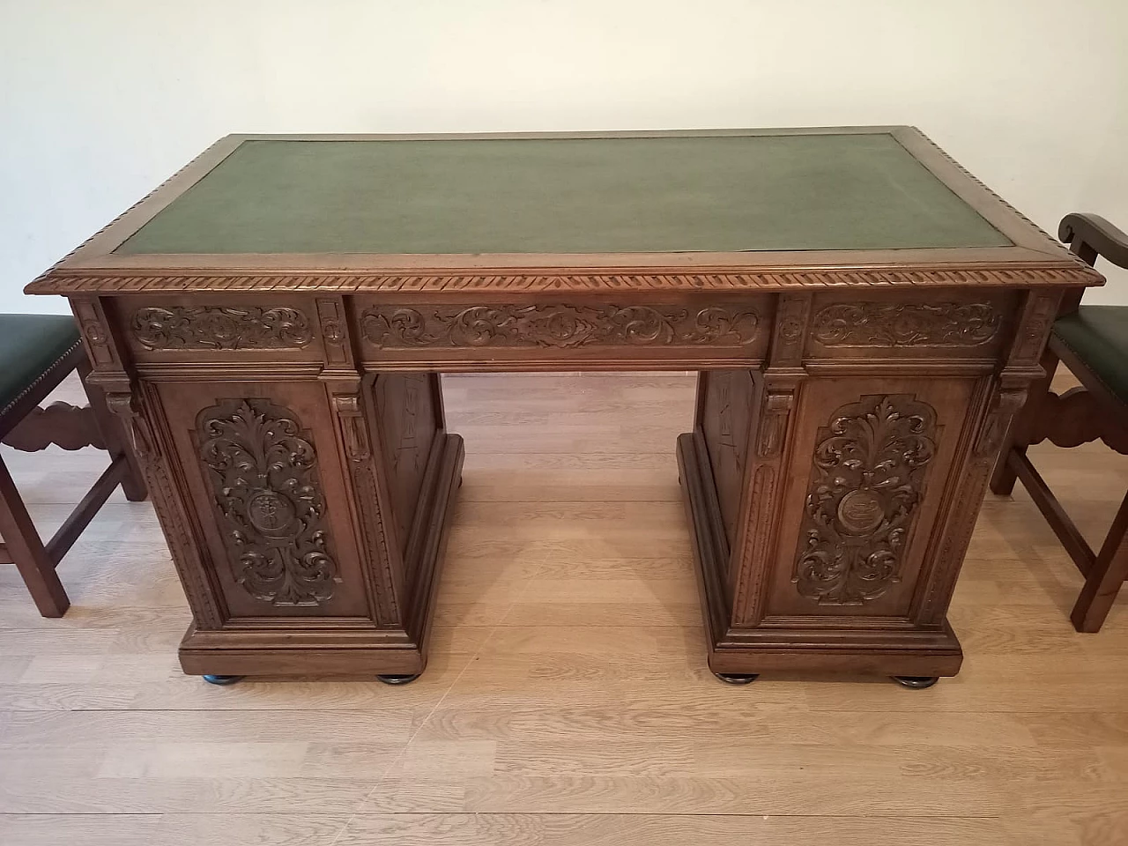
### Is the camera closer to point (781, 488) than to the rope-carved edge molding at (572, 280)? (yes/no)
no

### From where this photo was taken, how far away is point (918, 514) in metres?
1.84

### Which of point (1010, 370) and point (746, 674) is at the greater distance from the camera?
point (746, 674)

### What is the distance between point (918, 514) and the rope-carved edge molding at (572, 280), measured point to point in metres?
0.73

